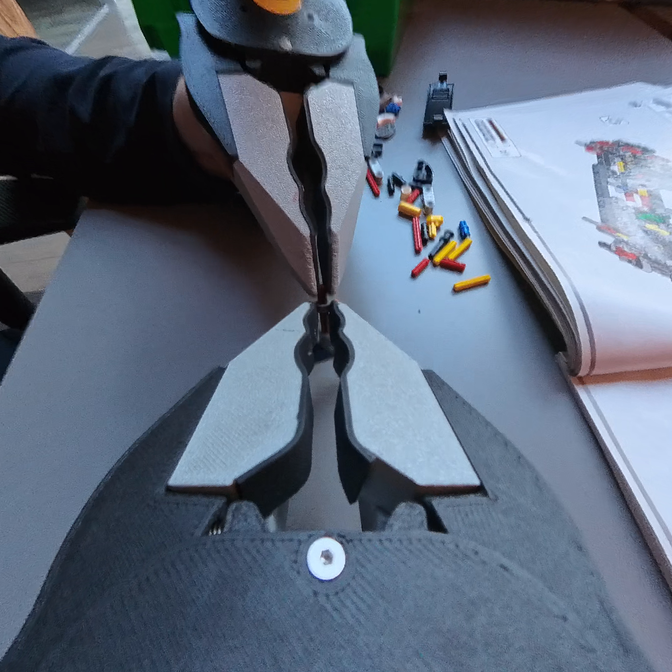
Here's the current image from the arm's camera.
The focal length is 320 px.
<question>Give the depth of the spot at pixel 164,13 relative to the camera. [inches]</question>
<answer>13.1 in</answer>
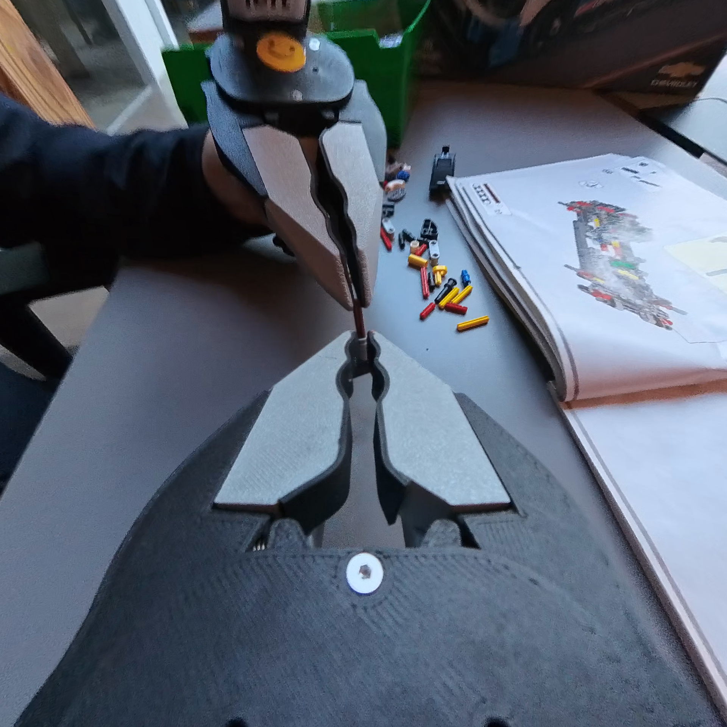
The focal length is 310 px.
<question>Give the depth of the dark box at 570,39 relative to the camera. [inches]</question>
<answer>15.8 in</answer>
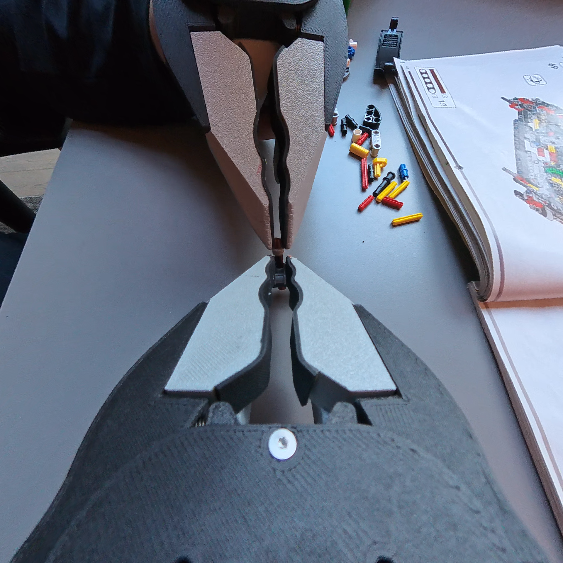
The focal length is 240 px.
<question>Give the depth of the small pegs at 406,219 relative to the camera. [inches]</question>
<answer>7.1 in</answer>
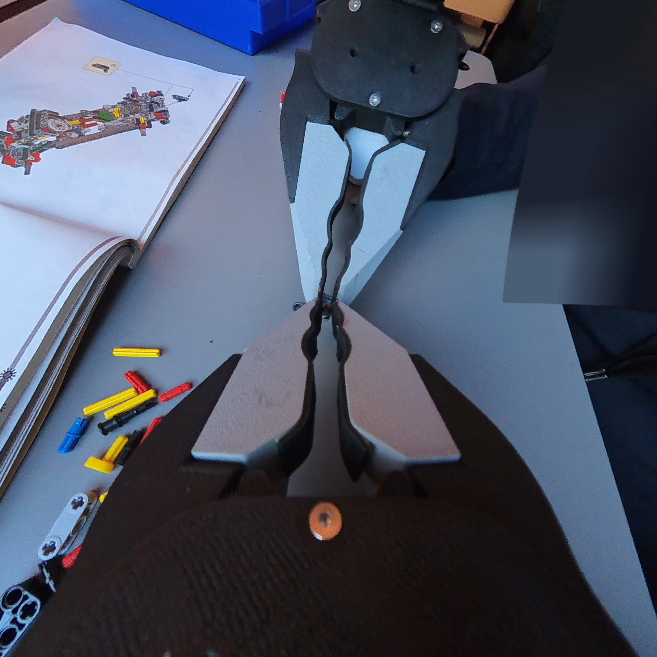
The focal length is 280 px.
<question>Give the depth of the booklet at 89,149 relative to the camera. [inches]</question>
<answer>8.6 in</answer>
